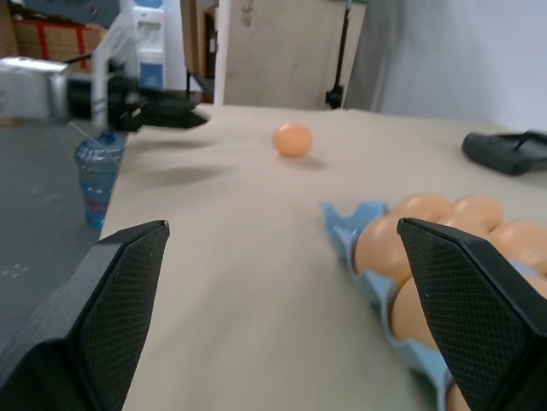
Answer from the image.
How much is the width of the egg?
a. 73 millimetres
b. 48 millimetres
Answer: b
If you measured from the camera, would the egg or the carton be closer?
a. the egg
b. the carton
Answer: b
